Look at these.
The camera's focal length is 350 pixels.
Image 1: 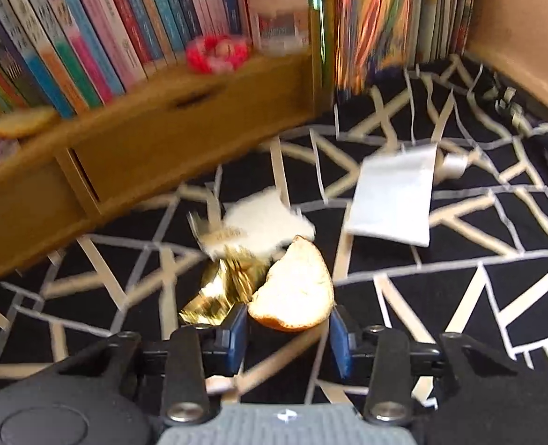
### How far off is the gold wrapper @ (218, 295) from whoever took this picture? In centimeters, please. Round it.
Maybe 20 cm.

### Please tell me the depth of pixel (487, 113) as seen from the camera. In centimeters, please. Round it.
Roughly 33 cm from the viewpoint.

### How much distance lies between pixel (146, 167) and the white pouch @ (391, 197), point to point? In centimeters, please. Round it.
That's roughly 20 cm.

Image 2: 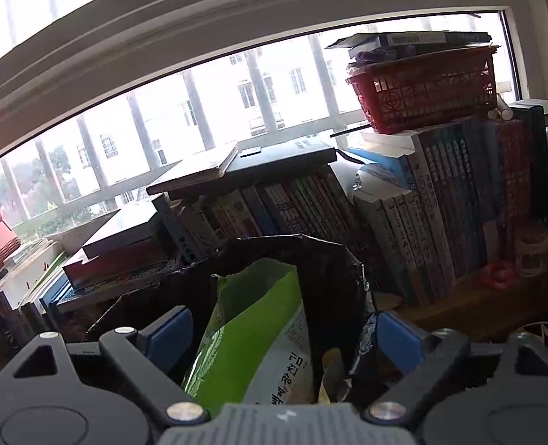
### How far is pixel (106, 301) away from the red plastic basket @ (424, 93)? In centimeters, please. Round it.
My estimate is 50 cm.

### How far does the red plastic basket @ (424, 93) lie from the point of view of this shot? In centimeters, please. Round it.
Approximately 39 cm.

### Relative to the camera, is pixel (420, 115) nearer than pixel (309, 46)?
Yes.

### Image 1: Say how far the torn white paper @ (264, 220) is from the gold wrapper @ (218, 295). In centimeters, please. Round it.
Roughly 8 cm in a straight line.

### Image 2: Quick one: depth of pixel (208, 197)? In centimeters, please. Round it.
Looks like 44 cm.

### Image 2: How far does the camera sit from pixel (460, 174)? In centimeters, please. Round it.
Roughly 41 cm from the viewpoint.

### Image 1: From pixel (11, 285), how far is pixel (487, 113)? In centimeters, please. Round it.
The distance is about 51 cm.

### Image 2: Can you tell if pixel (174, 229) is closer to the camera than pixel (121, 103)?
Yes.

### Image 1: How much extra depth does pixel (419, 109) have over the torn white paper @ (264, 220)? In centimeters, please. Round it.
About 7 cm.

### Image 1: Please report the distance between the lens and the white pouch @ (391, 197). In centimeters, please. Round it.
Around 26 cm.

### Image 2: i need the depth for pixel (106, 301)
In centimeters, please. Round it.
About 42 cm from the camera.

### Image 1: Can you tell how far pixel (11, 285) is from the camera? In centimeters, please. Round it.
Roughly 23 cm from the viewpoint.

